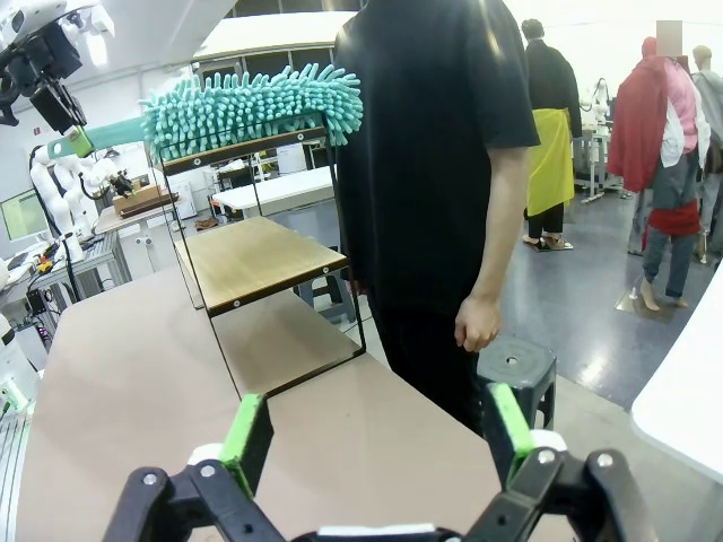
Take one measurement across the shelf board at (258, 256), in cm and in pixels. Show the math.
True span ≈ 19.1 cm
Endpoints: (198, 278), (310, 239)
Apparent span = √((310 - 198)² + (278 - 239)²) = 119 px
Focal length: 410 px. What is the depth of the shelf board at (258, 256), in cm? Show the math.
Distance = focal length · true span / apparent span = 410 · 19.1 / 119 = 65.8 cm
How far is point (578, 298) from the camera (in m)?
2.104
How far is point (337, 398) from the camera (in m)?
0.538
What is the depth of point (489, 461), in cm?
39.8
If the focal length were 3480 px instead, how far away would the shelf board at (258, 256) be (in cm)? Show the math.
Distance = focal length · true span / apparent span = 3480 · 19.1 / 119 = 558.6 cm
